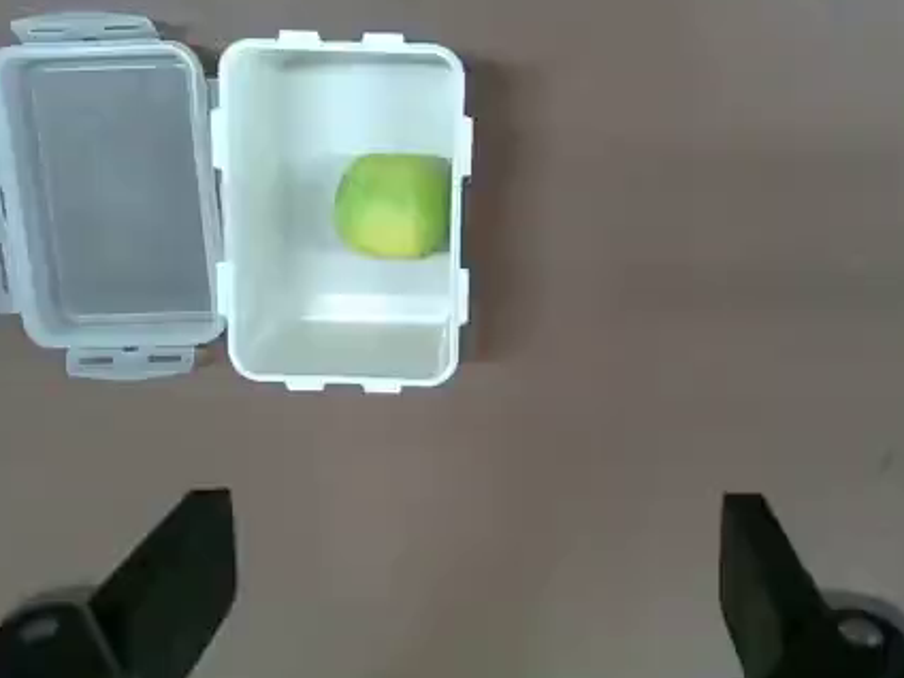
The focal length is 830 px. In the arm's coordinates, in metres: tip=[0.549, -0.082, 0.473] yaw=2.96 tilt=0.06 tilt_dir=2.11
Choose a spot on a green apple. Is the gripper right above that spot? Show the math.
Green apple: at (391, 205)
Spot straight below the gripper: (502, 199)
Error right in the picture ≈ -0.071 m
Error up in the picture ≈ 0.006 m
Picture right, in the arm's axes = (cos(yaw), sin(yaw)) = (cos(2.96), sin(2.96)) = (-0.984, 0.181)
Picture up, in the arm's axes = (-sin(yaw), cos(yaw)) = (-0.181, -0.984)
Move = error right × picture right + error up × picture up = -0.071 × (-0.984, 0.181) + 0.006 × (-0.181, -0.984) = (0.069, -0.019) m
New position = tip + move = (0.549, -0.082) + (0.069, -0.019) = (0.618, -0.101) m
Length of the move = √(0.069² + (-0.019)²) = 0.072 m
Lined up (within 0.02 m)? 0.072 ≥ 0.02, so no
